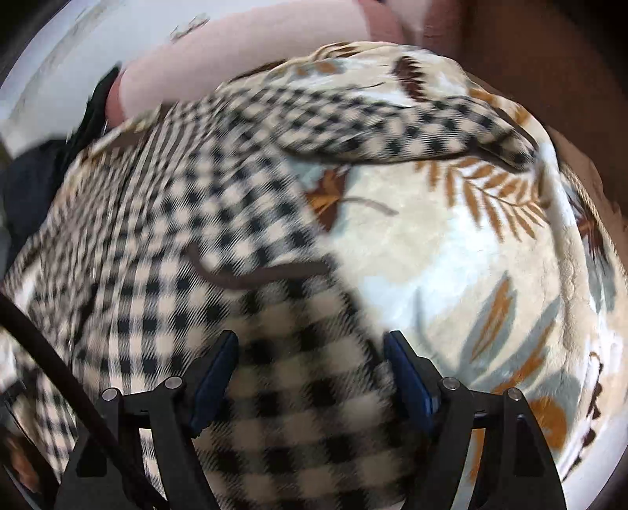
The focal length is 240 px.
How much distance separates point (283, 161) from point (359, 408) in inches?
7.61

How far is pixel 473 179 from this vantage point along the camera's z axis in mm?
161

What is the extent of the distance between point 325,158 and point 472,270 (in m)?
0.146

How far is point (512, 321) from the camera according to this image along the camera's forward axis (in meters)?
0.100

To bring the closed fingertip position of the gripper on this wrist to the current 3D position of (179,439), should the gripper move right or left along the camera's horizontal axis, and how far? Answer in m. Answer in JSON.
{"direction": "left", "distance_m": 0.037}

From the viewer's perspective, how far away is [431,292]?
120 mm

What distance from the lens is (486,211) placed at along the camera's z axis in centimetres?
14.1

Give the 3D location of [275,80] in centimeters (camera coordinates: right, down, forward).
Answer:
(-6.4, -35.0, 35.1)

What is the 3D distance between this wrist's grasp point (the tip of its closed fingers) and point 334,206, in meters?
0.088

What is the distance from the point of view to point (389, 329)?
116 millimetres

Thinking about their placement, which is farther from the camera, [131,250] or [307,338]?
[131,250]

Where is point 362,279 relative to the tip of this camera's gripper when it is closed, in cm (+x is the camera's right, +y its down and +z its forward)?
(2.8, -3.0, 0.4)

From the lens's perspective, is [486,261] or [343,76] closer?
[486,261]

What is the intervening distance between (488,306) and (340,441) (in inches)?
4.18

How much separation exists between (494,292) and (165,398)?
0.166 m

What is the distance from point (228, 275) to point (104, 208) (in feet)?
0.843

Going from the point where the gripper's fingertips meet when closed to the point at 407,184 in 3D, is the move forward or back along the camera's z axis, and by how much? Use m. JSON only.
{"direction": "forward", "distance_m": 0.036}

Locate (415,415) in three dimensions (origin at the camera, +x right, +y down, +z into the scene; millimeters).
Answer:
(38, 53, 70)

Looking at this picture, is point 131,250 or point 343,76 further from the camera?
point 343,76

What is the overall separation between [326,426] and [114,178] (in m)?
0.402

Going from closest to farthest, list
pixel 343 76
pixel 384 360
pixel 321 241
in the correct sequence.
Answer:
pixel 384 360, pixel 321 241, pixel 343 76

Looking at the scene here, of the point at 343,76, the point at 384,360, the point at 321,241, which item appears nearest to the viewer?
the point at 384,360

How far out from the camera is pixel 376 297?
0.126 m

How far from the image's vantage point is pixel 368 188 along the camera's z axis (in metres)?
0.169

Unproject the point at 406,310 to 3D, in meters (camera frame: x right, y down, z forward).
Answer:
(0.051, 0.023, 0.119)

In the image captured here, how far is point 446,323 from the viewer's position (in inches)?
4.35

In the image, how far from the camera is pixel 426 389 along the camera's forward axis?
6.9 cm
